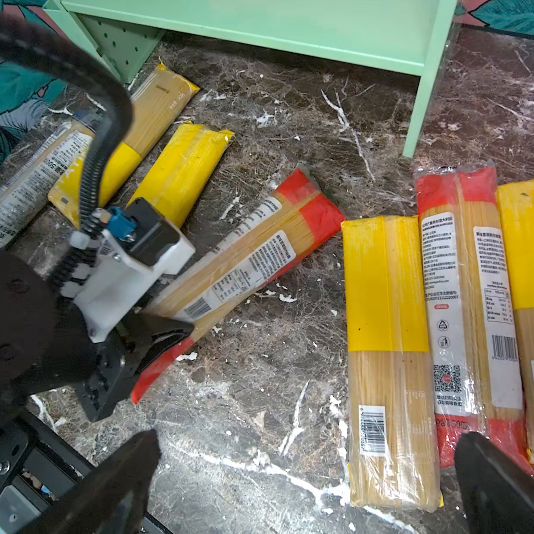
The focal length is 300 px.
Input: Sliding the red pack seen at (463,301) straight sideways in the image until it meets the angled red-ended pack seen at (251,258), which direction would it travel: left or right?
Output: Left
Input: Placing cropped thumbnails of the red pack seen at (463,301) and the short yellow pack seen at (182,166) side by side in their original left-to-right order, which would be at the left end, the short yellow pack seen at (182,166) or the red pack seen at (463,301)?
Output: The short yellow pack
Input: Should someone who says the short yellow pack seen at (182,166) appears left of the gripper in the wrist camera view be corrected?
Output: No
